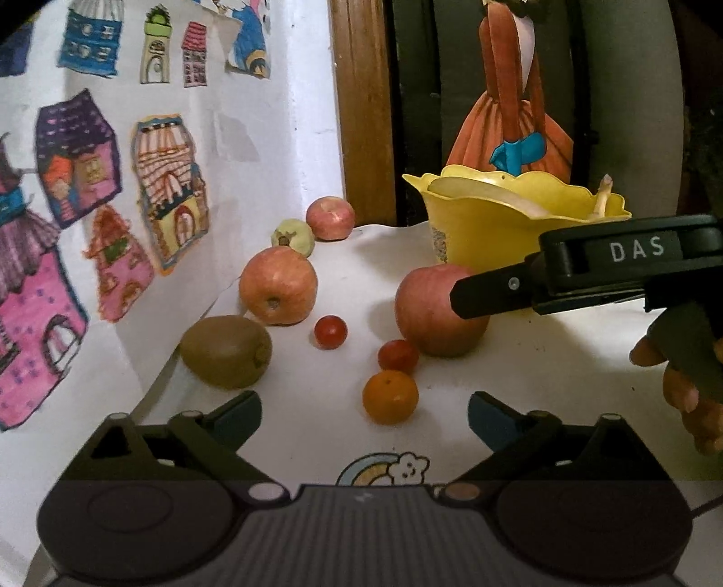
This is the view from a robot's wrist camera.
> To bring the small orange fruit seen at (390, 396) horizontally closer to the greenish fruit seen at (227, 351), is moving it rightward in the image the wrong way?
yes
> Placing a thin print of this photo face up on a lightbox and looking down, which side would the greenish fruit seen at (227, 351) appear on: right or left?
left
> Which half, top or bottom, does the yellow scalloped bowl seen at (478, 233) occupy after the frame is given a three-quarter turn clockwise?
top
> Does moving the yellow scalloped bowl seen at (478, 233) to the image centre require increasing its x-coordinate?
no
